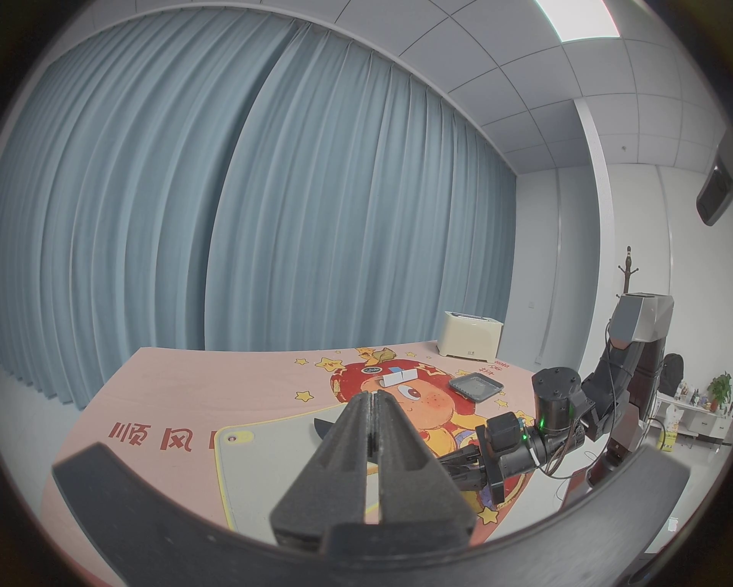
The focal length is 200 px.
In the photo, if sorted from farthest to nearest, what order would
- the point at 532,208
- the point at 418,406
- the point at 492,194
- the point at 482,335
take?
1. the point at 532,208
2. the point at 492,194
3. the point at 482,335
4. the point at 418,406

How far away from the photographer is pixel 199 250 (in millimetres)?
734

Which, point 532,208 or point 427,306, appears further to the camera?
point 532,208

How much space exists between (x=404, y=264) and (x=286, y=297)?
2.674ft

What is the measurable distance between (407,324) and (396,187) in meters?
0.994

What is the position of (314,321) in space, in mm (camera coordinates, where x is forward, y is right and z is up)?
(1107, -295, -167)

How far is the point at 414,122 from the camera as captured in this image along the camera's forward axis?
121.8cm

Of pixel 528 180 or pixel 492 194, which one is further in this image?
pixel 528 180

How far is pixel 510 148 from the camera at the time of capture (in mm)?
1789

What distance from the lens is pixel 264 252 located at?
0.906m

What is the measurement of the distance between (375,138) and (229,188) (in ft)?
3.063

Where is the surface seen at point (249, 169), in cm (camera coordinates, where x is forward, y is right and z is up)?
(79.6, -57.5, 61.1)

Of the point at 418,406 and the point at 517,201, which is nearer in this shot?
the point at 418,406

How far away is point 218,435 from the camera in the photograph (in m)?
0.229

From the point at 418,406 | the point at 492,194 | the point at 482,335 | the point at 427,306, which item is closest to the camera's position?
the point at 418,406

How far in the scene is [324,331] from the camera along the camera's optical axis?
1149 mm

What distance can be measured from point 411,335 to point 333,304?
2.388 ft

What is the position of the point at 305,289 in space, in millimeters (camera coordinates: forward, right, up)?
(1048, -325, 16)

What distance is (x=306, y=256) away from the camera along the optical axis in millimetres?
1018

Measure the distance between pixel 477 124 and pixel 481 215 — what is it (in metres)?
1.104

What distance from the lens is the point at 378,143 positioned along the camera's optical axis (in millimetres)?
1100

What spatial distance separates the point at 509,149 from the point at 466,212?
1.407 meters

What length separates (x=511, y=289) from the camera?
238.0 centimetres
